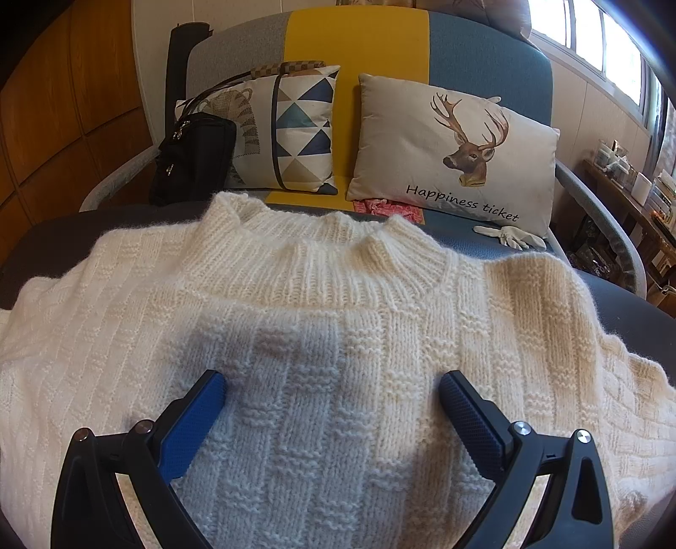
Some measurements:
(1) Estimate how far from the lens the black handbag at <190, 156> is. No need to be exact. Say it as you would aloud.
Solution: four hundred sixty-seven millimetres
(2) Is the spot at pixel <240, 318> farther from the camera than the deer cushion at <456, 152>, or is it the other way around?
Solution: the deer cushion at <456, 152>
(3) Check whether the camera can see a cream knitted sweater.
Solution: yes
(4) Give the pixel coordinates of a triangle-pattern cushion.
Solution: <295, 126>
